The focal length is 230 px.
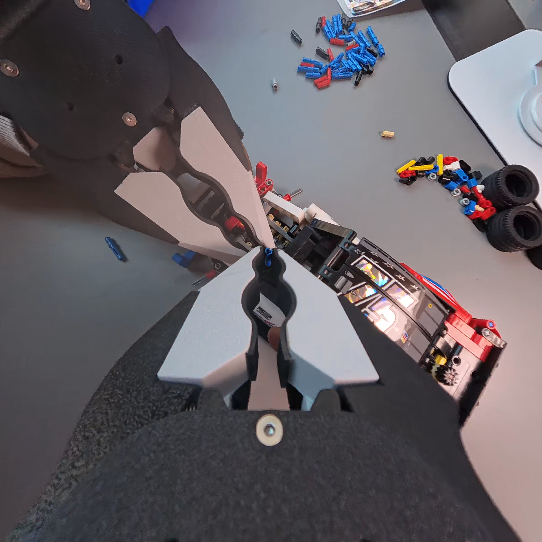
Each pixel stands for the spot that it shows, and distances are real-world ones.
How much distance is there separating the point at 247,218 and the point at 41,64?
0.356 ft

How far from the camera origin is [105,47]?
0.099 m

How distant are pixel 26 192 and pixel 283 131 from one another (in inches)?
9.99

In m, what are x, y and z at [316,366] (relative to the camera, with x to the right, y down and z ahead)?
(0.013, 0.028, 0.067)

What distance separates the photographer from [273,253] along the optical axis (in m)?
0.125

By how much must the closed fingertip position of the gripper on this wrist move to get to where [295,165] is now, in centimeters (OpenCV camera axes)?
(2.5, -9.5, 8.4)

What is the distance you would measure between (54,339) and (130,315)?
64 mm

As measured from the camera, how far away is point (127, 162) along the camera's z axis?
0.385 ft

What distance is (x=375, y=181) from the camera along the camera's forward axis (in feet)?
0.788

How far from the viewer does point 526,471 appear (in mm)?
203

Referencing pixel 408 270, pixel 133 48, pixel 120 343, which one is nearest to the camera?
pixel 133 48

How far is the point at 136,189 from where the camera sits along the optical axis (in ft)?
0.397

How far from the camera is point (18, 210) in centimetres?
20.8

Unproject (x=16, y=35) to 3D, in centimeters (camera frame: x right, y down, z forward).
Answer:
(-10.0, -9.3, 9.0)

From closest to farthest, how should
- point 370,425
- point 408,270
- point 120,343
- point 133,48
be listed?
point 370,425 < point 133,48 < point 408,270 < point 120,343

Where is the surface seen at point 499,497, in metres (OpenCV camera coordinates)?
(0.199, 0.198, 0.198)

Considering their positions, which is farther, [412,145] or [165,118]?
[412,145]

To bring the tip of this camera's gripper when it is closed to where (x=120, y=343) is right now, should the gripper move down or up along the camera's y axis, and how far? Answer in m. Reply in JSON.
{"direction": "down", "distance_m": 0.077}

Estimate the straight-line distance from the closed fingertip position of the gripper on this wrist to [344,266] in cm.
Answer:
5.0

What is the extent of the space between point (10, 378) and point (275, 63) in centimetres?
39.4

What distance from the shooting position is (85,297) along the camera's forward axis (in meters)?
0.201

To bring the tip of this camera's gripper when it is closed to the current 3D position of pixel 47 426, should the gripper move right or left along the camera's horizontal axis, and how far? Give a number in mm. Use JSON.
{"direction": "left", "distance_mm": 179}

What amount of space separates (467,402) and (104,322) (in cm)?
29.1

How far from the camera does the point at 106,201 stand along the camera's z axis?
118 millimetres

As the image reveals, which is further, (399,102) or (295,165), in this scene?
(399,102)

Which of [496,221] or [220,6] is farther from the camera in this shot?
[220,6]

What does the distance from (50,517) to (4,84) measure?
0.483 feet
